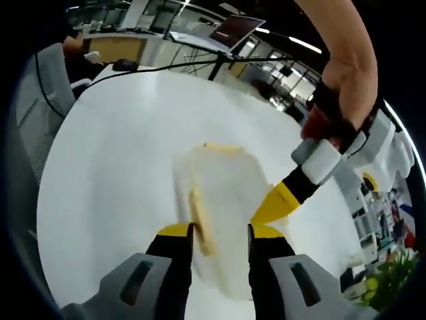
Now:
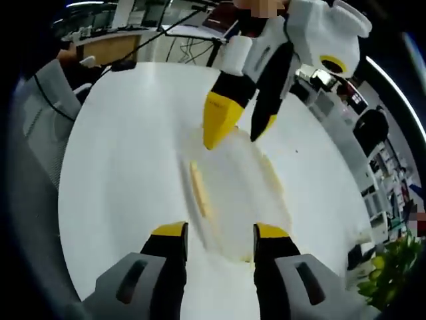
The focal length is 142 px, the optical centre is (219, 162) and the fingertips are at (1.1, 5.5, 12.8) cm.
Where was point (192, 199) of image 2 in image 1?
[185, 219]
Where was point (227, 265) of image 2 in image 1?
[223, 302]
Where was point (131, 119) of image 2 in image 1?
[125, 124]
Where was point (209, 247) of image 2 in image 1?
[205, 276]
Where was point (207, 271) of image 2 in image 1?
[203, 302]
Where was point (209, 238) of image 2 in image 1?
[205, 267]
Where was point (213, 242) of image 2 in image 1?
[210, 272]
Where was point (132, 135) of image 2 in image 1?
[124, 142]
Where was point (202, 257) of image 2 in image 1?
[198, 287]
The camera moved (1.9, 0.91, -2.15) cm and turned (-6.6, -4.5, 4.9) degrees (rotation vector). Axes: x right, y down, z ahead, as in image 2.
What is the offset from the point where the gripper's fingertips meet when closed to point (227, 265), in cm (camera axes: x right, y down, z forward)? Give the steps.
Same point in image 1: (223, 302)
Lens distortion: too large to triangulate
Depth by eye ≈ 16.4 cm
Right of the camera ≈ 1.2 cm
Down from the camera ≈ 14.7 cm
Offset = (right, down, depth) - fingertips = (1.2, 14.7, 16.4) - (1.1, 5.5, 12.8) = (0.1, 9.2, 3.6) cm
Between the fingers? no
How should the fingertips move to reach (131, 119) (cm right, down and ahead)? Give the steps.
Same point in image 1: (125, 124)
Lens distortion: too large to triangulate
Depth by eye ≈ 23.9 cm
Right of the camera ≈ -17.9 cm
Down from the camera ≈ -8.8 cm
Offset = (right, down, depth) - fingertips = (-17.9, -8.8, 23.9) - (1.1, 5.5, 12.8) = (-19.0, -14.3, 11.1) cm
Between the fingers? no
